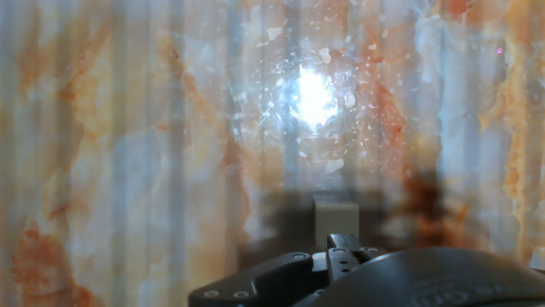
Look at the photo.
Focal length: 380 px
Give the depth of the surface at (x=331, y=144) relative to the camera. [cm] Estimated at 29.8 cm.
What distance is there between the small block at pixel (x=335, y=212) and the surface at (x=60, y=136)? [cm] 22.3 cm
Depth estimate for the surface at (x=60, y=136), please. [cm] That's 30.7 cm.
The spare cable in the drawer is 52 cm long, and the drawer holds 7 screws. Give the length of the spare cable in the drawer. 52 cm
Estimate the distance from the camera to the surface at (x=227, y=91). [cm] Maybe 30.1 cm.
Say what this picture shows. A dark robotic gripper reaches toward a small pale block on a shiny, marbled orange and grey-white surface with a bright glare spot.
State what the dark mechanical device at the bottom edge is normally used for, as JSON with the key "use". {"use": "gripping and holding objects"}
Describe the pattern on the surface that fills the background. Marble-like orange and grey-white patches
